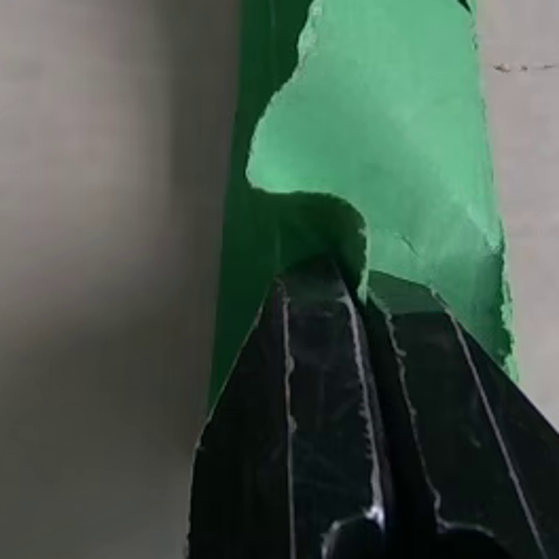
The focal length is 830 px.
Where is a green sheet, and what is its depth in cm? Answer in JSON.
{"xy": [363, 161], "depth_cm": 10.7}
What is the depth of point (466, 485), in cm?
6.1
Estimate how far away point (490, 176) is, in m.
0.116
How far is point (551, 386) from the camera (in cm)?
10.8
